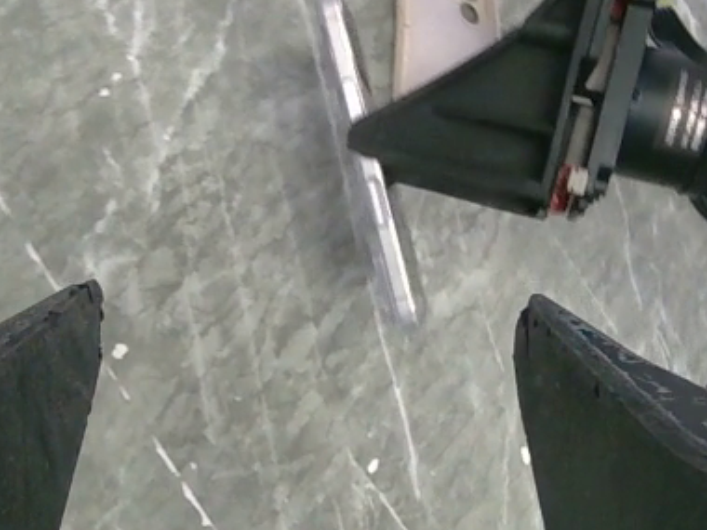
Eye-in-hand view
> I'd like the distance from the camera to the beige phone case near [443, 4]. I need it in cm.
50.5 centimetres, roughly.
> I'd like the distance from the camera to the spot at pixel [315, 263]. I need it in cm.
42.0 centimetres, roughly.
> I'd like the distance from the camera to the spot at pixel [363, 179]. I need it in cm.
38.7 centimetres, roughly.
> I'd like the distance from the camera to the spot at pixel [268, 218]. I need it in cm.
41.0 centimetres, roughly.
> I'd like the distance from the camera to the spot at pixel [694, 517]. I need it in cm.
7.6 centimetres, roughly.
